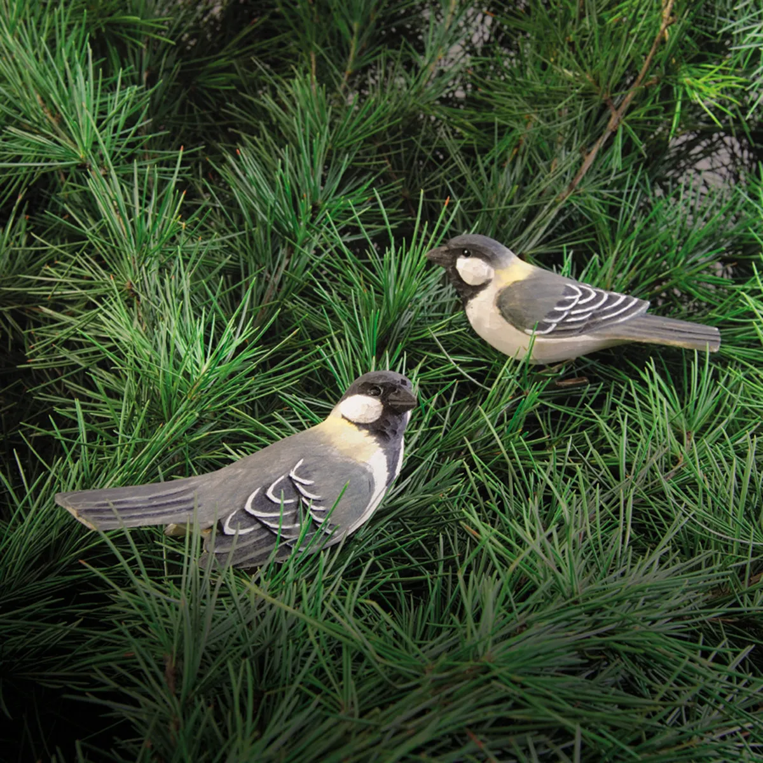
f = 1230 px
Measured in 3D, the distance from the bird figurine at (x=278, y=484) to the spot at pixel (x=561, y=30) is twenty-nine centimetres.
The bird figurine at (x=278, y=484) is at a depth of forty-four centimetres.
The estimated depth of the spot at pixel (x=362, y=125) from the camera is fifty-eight centimetres.
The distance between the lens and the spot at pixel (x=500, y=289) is fifty-three centimetres.
